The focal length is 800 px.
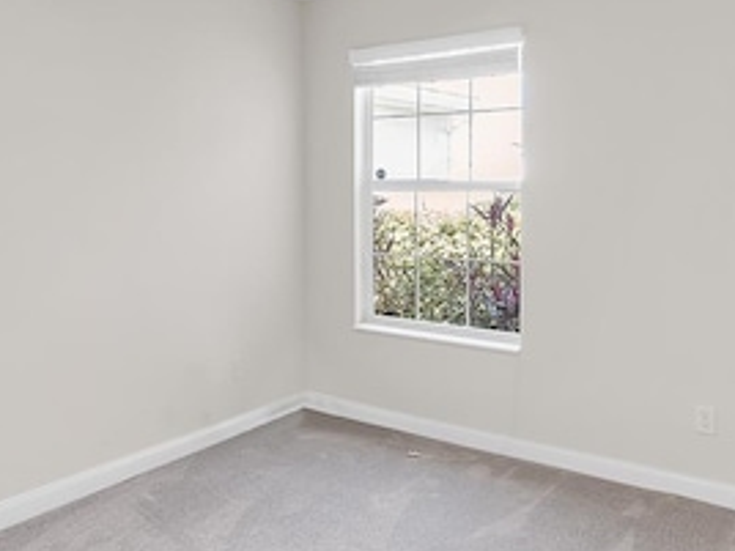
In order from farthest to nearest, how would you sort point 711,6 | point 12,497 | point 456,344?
point 456,344, point 711,6, point 12,497

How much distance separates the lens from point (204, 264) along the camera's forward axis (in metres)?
4.02

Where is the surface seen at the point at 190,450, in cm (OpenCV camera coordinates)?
(-89, 87, 398)

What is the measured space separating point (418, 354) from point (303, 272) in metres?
0.83

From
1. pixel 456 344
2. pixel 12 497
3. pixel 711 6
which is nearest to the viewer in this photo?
pixel 12 497

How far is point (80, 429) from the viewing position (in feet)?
11.0

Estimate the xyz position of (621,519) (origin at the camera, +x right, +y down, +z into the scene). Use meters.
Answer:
(0.95, 0.95, 3.61)

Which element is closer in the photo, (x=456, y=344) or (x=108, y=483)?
(x=108, y=483)

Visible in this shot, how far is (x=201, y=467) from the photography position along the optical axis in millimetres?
3812

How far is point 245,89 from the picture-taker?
4.21 metres

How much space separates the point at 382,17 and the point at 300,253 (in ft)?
4.65

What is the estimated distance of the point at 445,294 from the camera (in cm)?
461

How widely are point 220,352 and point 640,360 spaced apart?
1938 millimetres

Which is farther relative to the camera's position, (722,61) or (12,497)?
(722,61)

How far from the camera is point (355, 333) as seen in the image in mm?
4670

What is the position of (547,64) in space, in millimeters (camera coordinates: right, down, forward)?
(800, -1001, 3970)

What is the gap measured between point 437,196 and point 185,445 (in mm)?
1885

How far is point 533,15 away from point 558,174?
29.9 inches

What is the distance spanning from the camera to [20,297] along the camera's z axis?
118 inches

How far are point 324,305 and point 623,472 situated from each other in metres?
1.69

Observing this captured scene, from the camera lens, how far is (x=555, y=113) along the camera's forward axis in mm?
3990

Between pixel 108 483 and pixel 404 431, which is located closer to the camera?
pixel 108 483

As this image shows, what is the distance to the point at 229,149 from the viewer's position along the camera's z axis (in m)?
4.12
